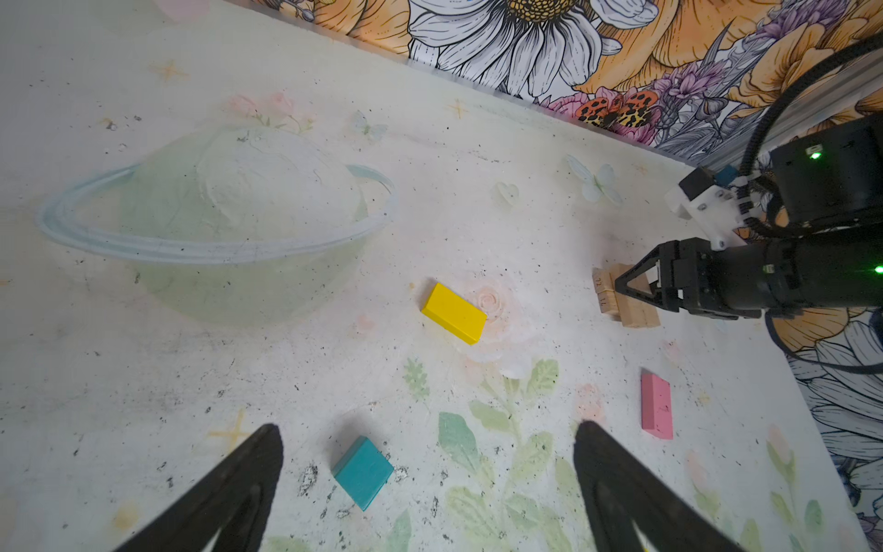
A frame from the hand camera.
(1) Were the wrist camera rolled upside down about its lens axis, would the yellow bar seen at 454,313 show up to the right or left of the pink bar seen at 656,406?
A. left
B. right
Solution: B. right
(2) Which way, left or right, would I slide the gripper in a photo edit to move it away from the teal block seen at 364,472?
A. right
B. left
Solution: A. right
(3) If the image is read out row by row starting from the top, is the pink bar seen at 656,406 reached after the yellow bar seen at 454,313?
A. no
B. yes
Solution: B. yes
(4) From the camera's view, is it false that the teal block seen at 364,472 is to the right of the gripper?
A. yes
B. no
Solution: A. yes
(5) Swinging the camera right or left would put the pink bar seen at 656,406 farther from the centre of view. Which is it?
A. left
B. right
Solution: A. left
